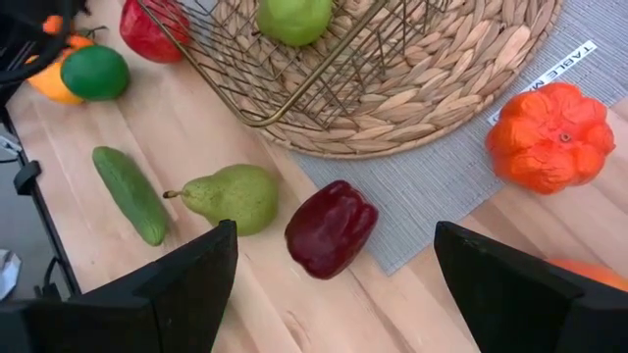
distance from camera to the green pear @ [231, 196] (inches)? 11.5 inches from the camera.
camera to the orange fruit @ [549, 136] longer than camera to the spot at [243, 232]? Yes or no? no
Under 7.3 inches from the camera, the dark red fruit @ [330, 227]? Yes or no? no
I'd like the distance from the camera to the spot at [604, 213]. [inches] Roughly 9.7 inches.
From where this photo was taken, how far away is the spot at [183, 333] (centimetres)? Looks like 6.9 centimetres.
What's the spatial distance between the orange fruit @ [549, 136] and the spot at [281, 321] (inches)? Approximately 11.4 inches.
